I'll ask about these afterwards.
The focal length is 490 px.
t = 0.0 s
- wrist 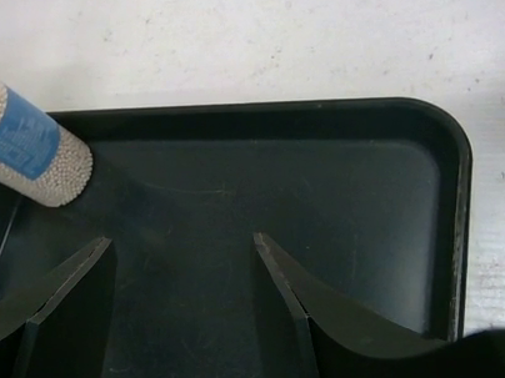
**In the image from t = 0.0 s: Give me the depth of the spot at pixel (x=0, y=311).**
0.084 m

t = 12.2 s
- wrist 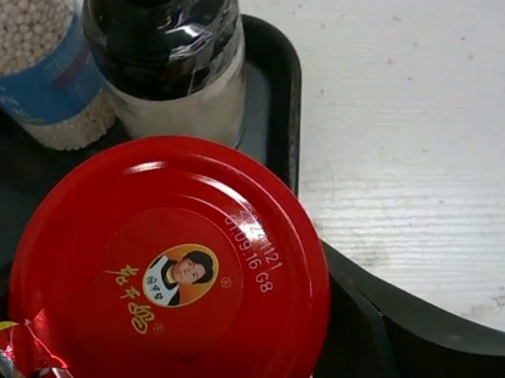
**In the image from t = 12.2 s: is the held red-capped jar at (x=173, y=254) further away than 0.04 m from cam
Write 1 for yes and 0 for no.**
1

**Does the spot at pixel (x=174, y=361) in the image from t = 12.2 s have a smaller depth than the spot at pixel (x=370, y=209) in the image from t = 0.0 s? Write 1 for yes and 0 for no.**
1

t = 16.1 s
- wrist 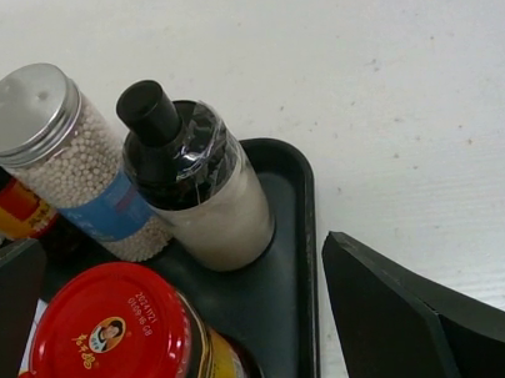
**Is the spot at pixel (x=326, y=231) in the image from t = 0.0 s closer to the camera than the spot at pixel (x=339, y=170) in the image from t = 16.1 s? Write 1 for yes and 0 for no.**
1

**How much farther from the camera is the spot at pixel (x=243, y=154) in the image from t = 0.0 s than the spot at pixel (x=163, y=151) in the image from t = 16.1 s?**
0.085 m

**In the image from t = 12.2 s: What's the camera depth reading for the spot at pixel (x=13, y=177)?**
0.267 m

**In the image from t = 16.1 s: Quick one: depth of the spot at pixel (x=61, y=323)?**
0.185 m

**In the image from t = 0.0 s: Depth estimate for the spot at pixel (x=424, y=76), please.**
0.302 m

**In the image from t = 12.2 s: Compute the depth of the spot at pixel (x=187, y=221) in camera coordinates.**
0.099 m

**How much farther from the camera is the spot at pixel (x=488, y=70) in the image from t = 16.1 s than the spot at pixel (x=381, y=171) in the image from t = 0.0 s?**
0.070 m

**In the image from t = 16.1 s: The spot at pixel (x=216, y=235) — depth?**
0.287 m

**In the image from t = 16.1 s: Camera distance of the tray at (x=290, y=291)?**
0.312 m

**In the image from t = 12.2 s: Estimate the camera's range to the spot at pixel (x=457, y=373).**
0.060 m

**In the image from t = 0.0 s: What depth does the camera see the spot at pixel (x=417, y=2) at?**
0.324 m

